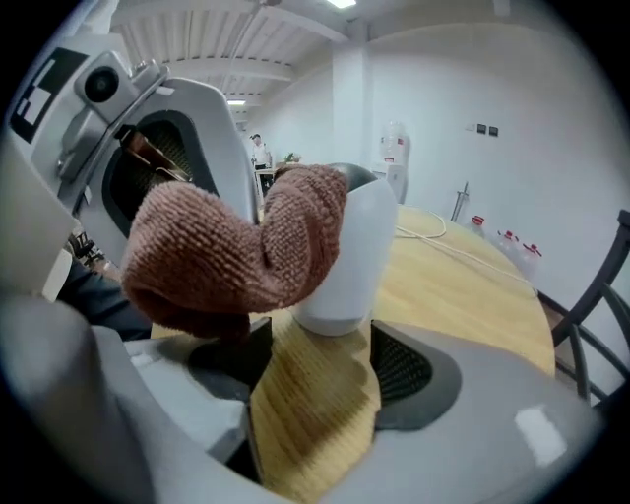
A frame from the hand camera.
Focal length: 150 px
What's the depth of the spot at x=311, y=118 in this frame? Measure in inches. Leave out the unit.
81.6
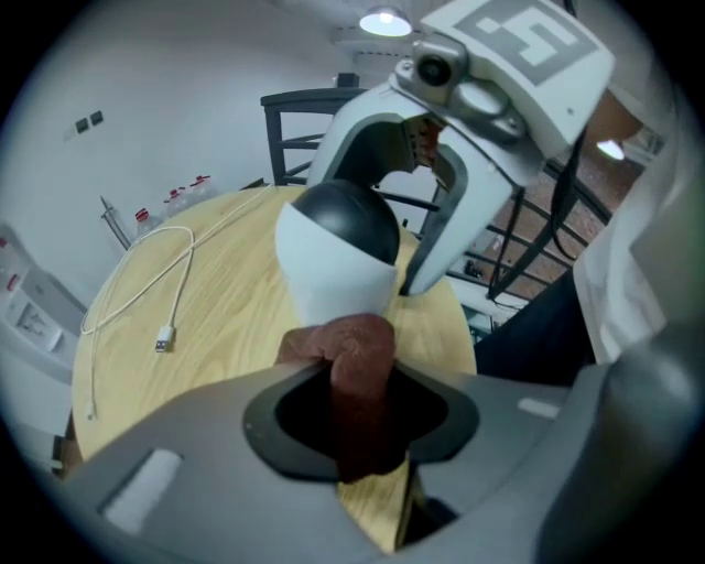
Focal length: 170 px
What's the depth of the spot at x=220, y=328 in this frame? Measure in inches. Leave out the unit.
4.7
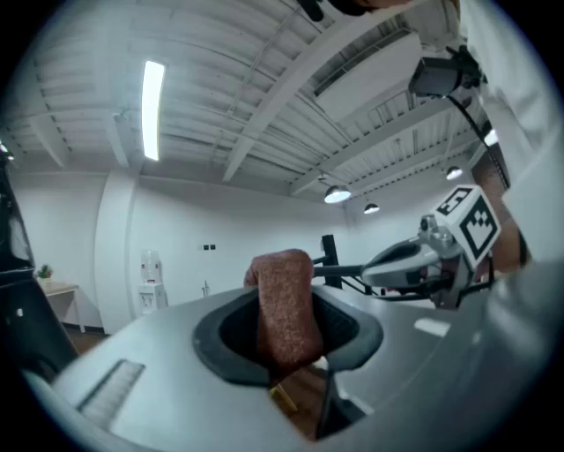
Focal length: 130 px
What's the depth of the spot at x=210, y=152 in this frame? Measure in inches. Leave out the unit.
73.5
